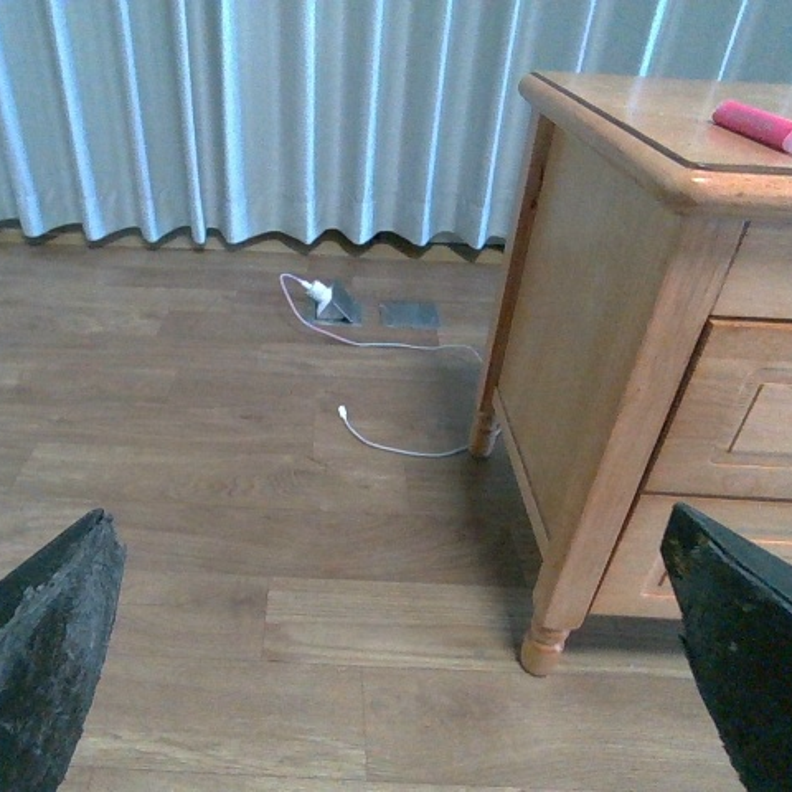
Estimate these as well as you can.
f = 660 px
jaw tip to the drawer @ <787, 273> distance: 43 centimetres
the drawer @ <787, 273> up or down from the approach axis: down
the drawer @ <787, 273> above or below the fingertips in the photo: above
